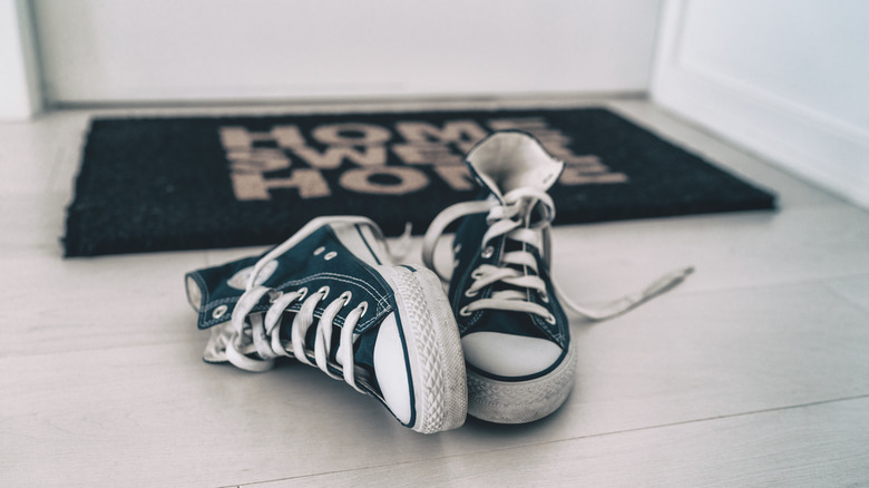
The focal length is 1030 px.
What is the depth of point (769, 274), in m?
1.052
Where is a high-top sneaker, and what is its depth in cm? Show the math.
Location: (514, 283)
Endpoints: (500, 132), (527, 421)
Size in pixels = √((527 - 500)² + (421 - 132)²) = 290 px
Physical size ≈ 23.6 cm
Depth = focal length × physical size / size in pixels = 1030 × 23.6 / 290 = 83.8 cm
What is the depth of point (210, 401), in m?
0.799
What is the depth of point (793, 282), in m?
1.038
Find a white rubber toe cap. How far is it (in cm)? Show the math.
Location: (392, 369)
Endpoints: (387, 315), (402, 422)
Size in pixels = √((402 - 387)² + (422 - 315)²) = 108 px
Physical size ≈ 7.6 cm
Depth = focal length × physical size / size in pixels = 1030 × 7.6 / 108 = 72.5 cm
